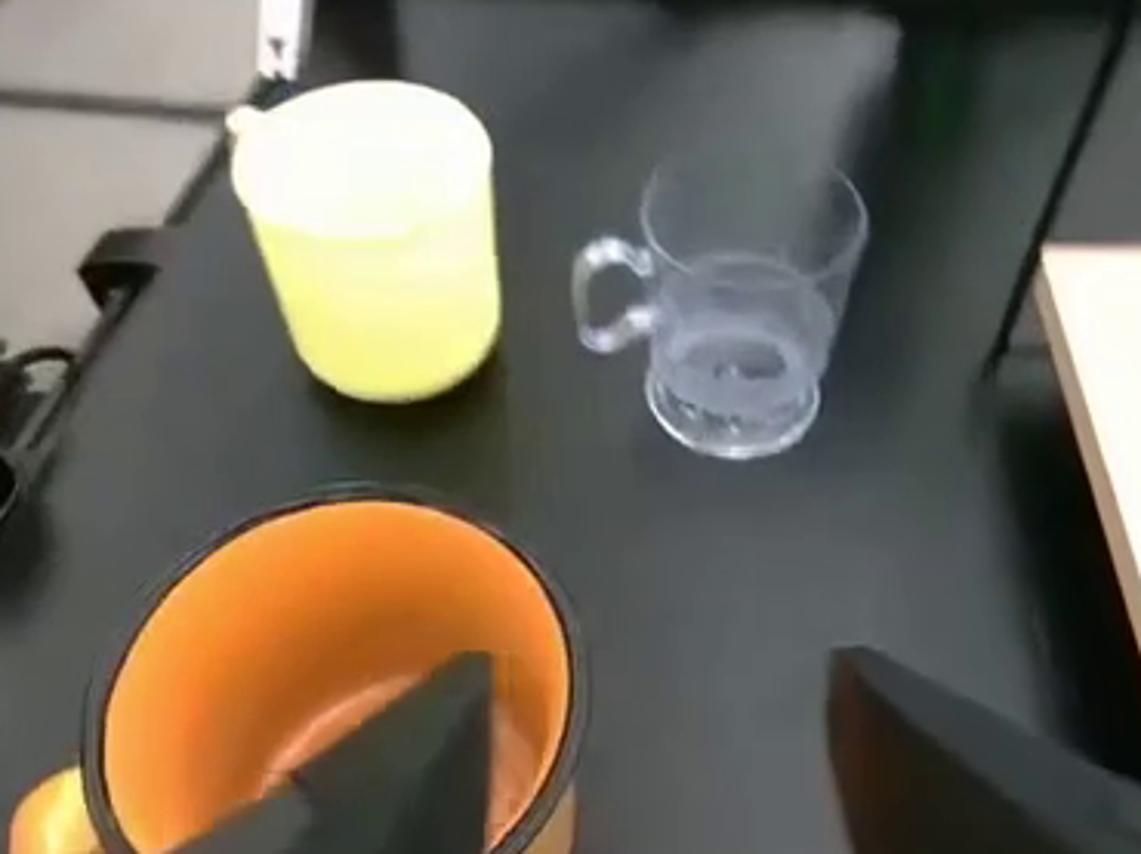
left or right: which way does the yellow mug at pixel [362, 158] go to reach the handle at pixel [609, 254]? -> right
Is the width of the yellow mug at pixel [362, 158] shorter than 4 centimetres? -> no
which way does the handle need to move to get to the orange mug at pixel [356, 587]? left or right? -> left
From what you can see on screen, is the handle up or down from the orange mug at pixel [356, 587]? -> up
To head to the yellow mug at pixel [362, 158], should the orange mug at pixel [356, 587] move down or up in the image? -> up
